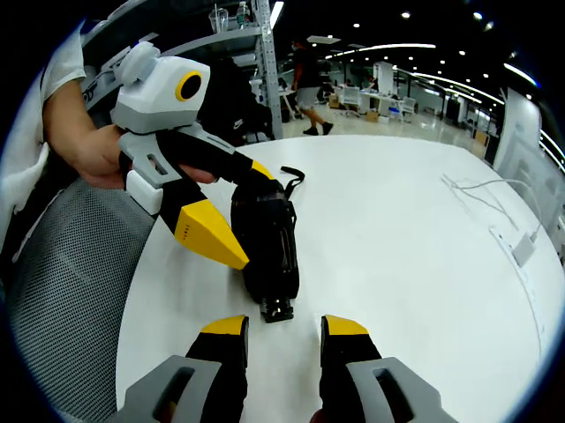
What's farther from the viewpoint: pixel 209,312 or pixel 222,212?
pixel 222,212
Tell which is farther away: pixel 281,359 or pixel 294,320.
pixel 294,320
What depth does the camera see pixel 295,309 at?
about 158 millimetres
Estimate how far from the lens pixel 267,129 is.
about 1028 millimetres
